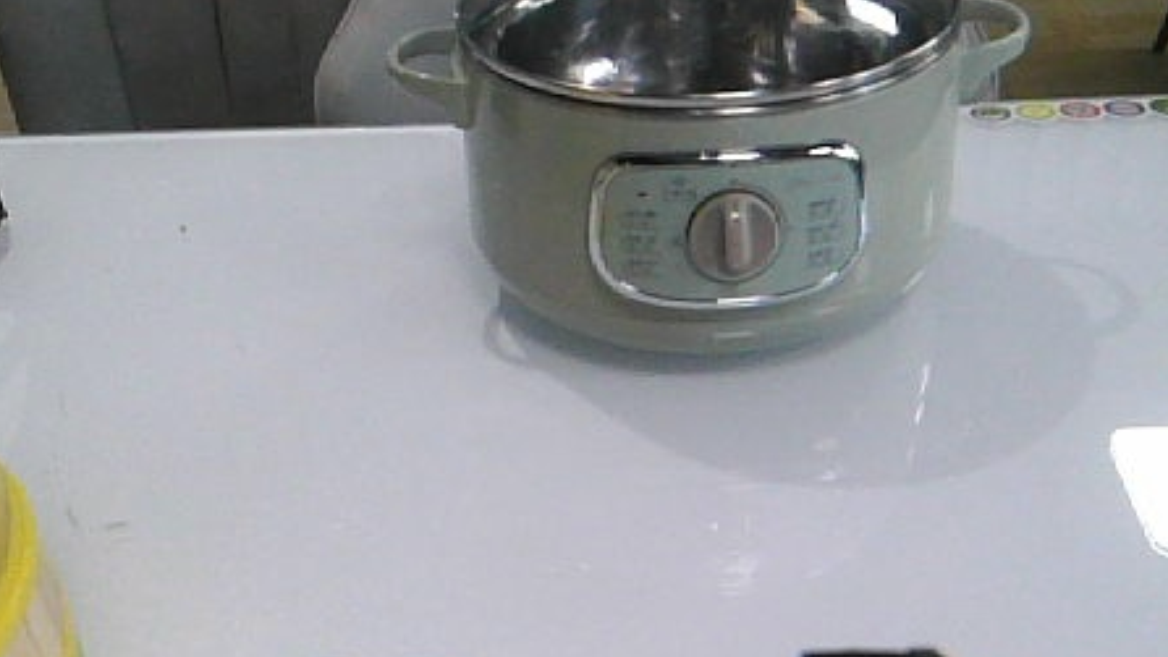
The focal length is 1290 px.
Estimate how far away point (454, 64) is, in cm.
62.9
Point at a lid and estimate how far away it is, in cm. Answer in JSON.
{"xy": [818, 1], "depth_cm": 59.4}
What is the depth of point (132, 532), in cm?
54.5
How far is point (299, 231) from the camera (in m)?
0.750
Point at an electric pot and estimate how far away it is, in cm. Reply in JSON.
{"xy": [703, 103], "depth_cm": 52.8}
